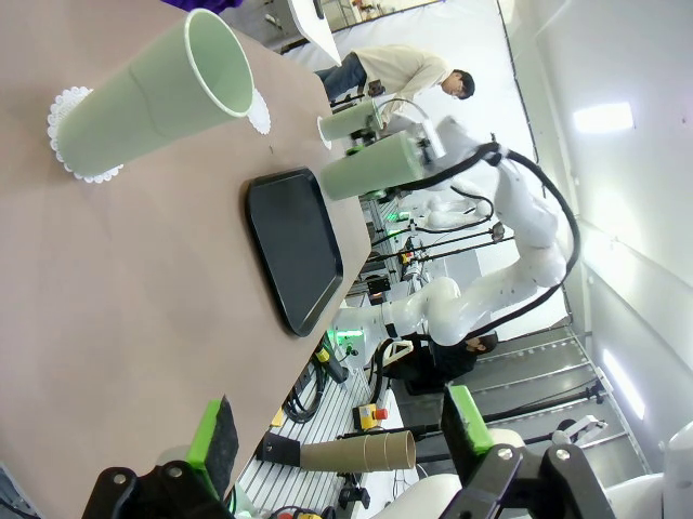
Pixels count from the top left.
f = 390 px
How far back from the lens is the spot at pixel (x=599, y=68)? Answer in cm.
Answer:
257.7
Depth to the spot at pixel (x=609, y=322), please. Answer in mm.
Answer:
3532
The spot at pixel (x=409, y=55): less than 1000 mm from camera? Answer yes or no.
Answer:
no
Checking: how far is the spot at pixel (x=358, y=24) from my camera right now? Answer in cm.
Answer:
317.0
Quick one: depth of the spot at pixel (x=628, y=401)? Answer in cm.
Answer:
321.6
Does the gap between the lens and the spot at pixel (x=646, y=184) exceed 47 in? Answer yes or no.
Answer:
yes
